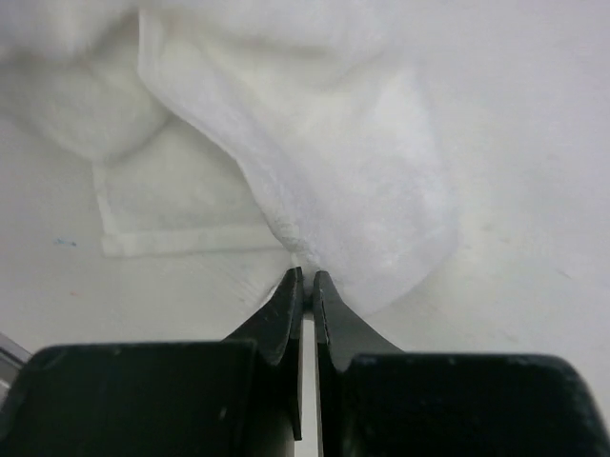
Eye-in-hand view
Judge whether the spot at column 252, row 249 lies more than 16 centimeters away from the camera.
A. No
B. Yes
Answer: B.
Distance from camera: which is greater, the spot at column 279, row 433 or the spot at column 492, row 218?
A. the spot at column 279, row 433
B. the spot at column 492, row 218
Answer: B.
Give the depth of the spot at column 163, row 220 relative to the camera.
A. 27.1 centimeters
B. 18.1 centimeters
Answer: A.
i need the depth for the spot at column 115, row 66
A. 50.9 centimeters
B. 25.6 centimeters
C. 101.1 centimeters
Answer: B.
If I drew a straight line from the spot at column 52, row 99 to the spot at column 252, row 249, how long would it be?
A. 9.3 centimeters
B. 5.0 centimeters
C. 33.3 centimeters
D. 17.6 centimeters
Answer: D.
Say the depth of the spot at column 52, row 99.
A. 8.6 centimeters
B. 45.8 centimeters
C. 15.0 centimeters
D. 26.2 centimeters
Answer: D.
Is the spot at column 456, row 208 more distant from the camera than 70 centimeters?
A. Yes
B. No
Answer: B.
